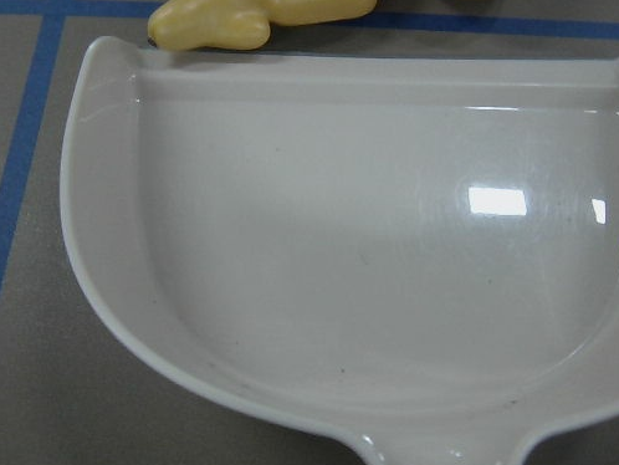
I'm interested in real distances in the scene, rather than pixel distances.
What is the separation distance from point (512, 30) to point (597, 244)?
4.29 inches

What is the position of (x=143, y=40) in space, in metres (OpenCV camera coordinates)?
(-0.074, -0.086, 0.261)

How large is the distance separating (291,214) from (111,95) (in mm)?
85

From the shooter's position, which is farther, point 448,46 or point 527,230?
point 448,46

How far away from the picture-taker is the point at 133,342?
14.9 centimetres

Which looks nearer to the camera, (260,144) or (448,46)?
(260,144)

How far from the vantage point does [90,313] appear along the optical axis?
0.702ft

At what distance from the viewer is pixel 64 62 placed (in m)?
0.256

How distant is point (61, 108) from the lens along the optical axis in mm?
247

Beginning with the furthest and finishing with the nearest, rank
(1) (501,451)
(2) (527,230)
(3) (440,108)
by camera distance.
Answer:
(3) (440,108) > (2) (527,230) > (1) (501,451)

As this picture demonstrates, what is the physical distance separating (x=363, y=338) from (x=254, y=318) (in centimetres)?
4.0

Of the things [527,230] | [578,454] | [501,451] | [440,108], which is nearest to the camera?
[501,451]

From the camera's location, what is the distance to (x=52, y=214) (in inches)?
8.99

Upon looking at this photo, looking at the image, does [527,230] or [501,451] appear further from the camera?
[527,230]

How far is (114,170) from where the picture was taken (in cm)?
22.3

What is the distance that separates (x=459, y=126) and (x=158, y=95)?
0.128 metres

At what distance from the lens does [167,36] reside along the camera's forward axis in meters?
0.236

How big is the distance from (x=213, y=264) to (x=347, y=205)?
0.057 metres

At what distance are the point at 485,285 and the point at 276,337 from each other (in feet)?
0.266

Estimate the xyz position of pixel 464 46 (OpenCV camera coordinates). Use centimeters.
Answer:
(7.1, -8.5, 26.1)

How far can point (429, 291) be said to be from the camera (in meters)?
0.216

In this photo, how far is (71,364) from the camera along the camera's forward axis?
20.7 cm

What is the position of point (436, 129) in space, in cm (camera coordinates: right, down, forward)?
(5.4, -4.4, 24.3)
